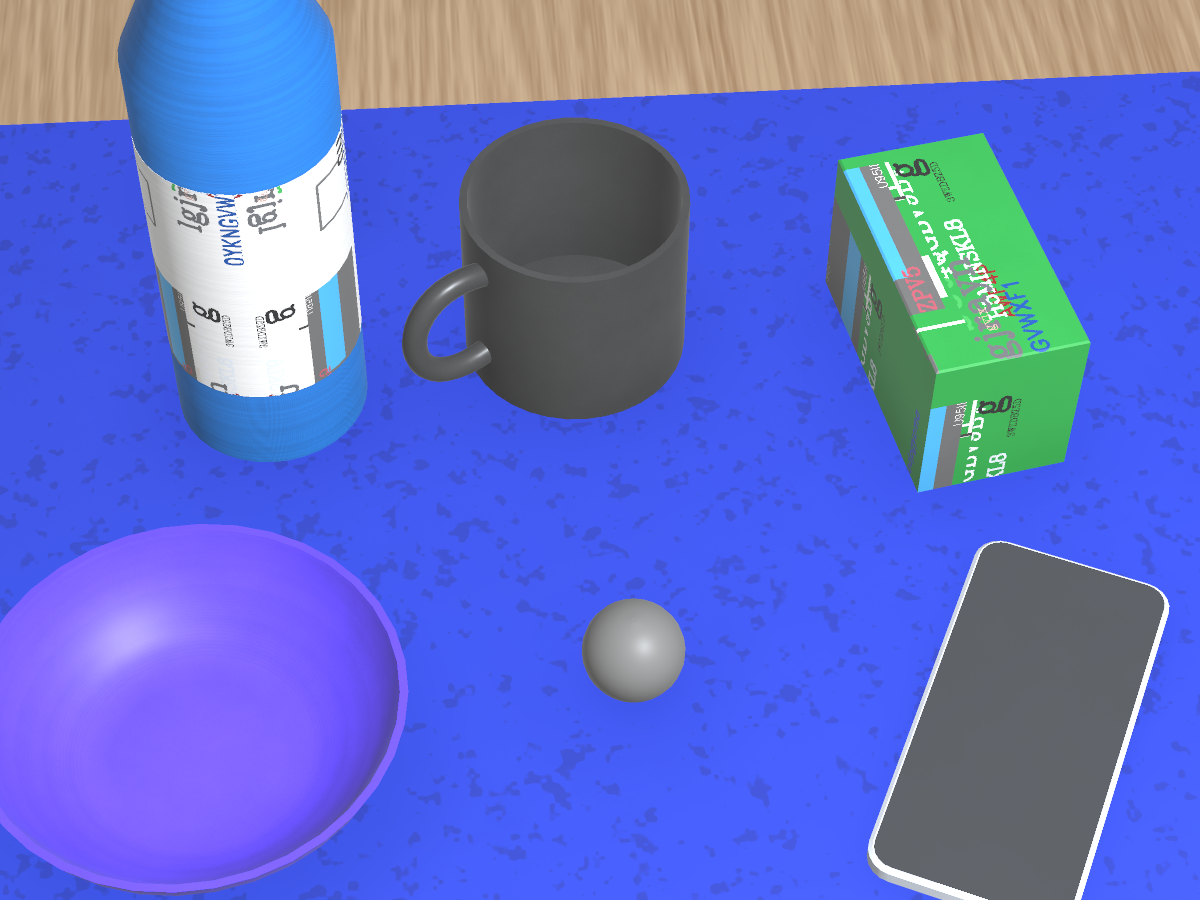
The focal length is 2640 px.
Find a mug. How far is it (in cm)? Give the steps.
Position in the image: (566, 228)
Edge pixels: (521, 408), (611, 122)
Apparent span = √((611 - 521)² + (408 - 122)²) = 300 px
Physical span ≈ 12.0 cm
Depth = focal length · physical span / apparent span = 2640 · 12.0 / 300 = 105.6 cm
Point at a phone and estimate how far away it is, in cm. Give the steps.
Position in the image: (1020, 731)
Edge pixels: (920, 703), (1121, 765)
Apparent span = √((1121 - 920)² + (765 - 703)²) = 210 px
Physical span ≈ 7.5 cm
Depth = focal length · physical span / apparent span = 2640 · 7.5 / 210 = 94.3 cm
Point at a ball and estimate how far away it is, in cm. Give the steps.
Position in the image: (633, 650)
Edge pixels: (610, 604), (656, 696)
Apparent span = √((656 - 610)² + (696 - 604)²) = 103 px
Physical span ≈ 3.7 cm
Depth = focal length · physical span / apparent span = 2640 · 3.7 / 103 = 94.8 cm
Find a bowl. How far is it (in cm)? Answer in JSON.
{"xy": [194, 708], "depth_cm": 97.1}
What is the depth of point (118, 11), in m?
2.19
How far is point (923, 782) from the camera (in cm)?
94.7
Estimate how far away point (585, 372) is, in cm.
104.2
